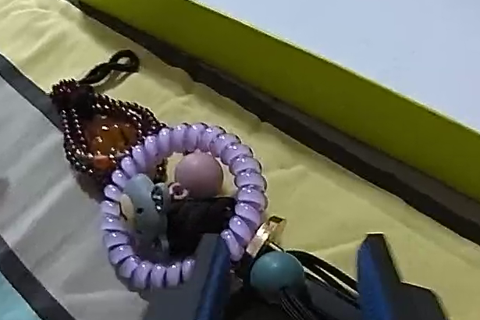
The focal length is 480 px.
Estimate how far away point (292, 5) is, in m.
0.215
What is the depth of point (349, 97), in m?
0.156
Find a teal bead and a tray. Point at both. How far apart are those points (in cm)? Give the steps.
Teal bead: at (277, 268), depth ≈ 11.5 cm
Tray: at (403, 40), depth ≈ 20.5 cm
Offset in the image plane ≈ 9.1 cm
Depth offset = 20.5 - 11.5 = 9.0 cm
Distance = √(offset in the image plane² + depth offset²) = √(9.1² + 9.0²) = 12.8 cm
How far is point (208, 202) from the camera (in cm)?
13.7
